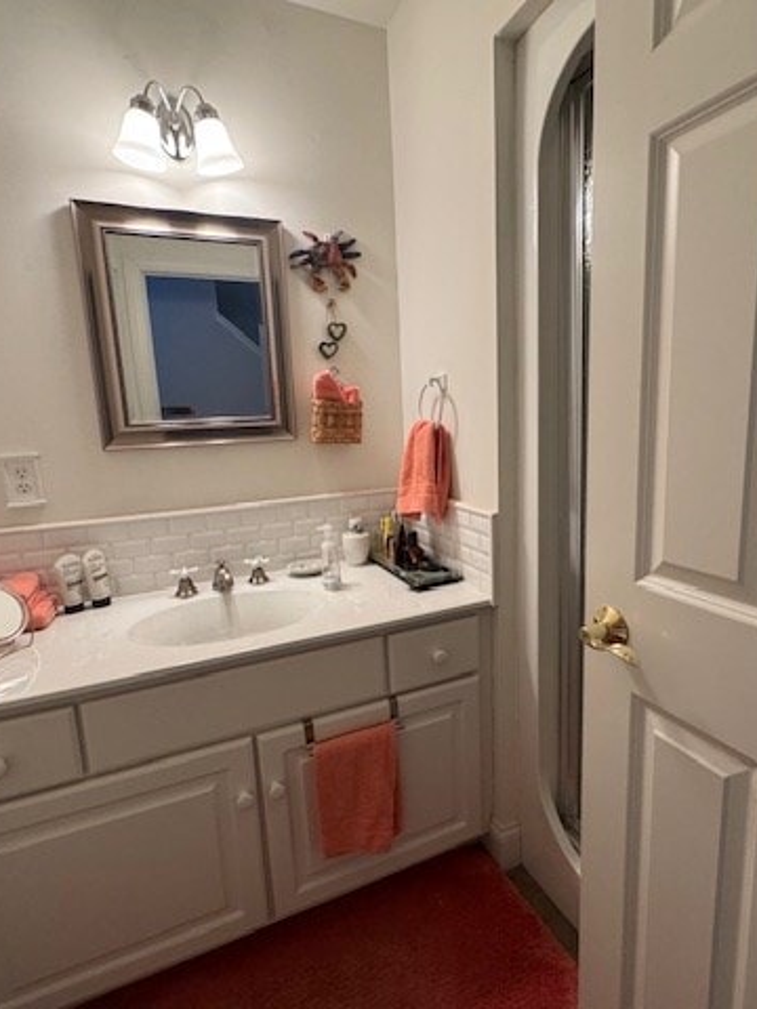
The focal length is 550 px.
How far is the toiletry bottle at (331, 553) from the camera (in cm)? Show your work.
Edges: (329, 524), (333, 590)
Real size ≈ 19.8 cm
Size in pixels = sqrt((333 - 329)^2 + (590 - 524)^2) = 66 px
Distance = focal length * real size / size in pixels = 550 * 19.8 / 66 = 165.0 cm
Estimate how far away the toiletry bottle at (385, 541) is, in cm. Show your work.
Edges: (386, 514), (384, 564)
Real size ≈ 16.1 cm
Size in pixels = sqrt((386 - 384)^2 + (564 - 514)^2) = 50 px
Distance = focal length * real size / size in pixels = 550 * 16.1 / 50 = 177.1 cm
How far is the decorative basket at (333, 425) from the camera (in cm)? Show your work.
Edges: (310, 422), (363, 422)
Real size ≈ 16.4 cm
Size in pixels = 363 - 310 = 53 px
Distance = focal length * real size / size in pixels = 550 * 16.4 / 53 = 170.2 cm
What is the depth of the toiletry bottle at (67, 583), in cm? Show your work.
Edges: (65, 553), (74, 612)
Real size ≈ 15.9 cm
Size in pixels = sqrt((74 - 65)^2 + (612 - 553)^2) = 60 px
Distance = focal length * real size / size in pixels = 550 * 15.9 / 60 = 145.8 cm
